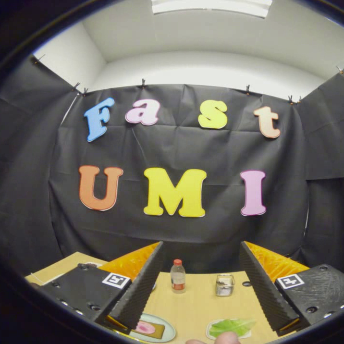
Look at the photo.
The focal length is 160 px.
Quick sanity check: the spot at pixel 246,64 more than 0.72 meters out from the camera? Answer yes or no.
Yes.
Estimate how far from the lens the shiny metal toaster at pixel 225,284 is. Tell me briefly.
Looks like 0.432 meters.
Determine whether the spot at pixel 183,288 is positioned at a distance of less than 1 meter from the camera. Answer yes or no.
Yes.
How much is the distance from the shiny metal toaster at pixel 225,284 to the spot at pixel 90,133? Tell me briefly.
About 1.271 meters apart.
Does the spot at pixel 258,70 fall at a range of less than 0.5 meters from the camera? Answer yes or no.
No.
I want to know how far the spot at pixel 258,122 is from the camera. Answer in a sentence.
It's about 0.872 meters away.
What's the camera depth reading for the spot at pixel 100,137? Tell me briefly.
Roughly 0.968 meters from the viewpoint.
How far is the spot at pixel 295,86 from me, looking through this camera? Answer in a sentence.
That's 0.874 meters.
